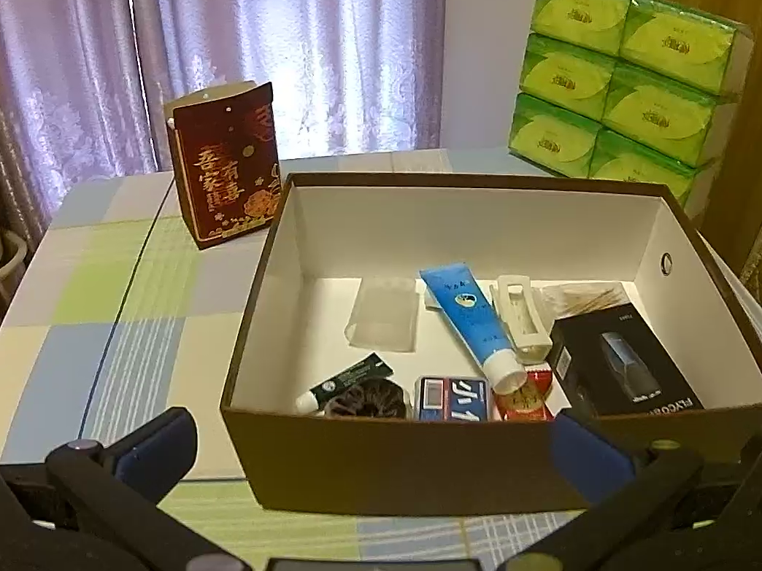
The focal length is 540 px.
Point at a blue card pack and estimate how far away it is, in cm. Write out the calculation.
Pixel: (452, 397)
Opposite edges: (417, 398), (488, 399)
Size in the image = √((488 − 417)² + (399 − 398)²) = 71 px
Actual size ≈ 5.1 cm
Depth = focal length × actual size / size in the image = 540 × 5.1 / 71 = 38.8 cm
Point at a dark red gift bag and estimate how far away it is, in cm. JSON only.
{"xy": [226, 172], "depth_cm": 50.9}
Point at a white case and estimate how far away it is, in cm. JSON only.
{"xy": [520, 316], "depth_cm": 45.5}
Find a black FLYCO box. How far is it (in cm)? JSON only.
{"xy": [628, 367], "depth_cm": 37.6}
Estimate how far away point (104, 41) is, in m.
1.22
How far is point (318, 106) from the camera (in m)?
1.49
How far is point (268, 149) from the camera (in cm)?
52.3
